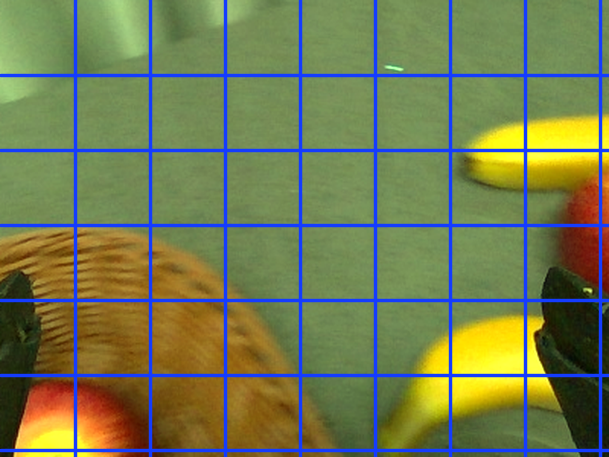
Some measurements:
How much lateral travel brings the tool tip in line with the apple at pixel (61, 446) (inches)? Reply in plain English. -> The left/right displacement of the apple at pixel (61, 446) relative to the tool tip is 2.7 inches to the left.
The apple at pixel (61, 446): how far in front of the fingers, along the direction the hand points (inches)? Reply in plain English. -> Along the tool axis, the apple at pixel (61, 446) sits beyond the tool tip by 2.5 inches.
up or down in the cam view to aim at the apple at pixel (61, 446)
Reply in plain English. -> Judging by the wrist camera, the tool tip reaches alignment with the apple at pixel (61, 446) by moving down.
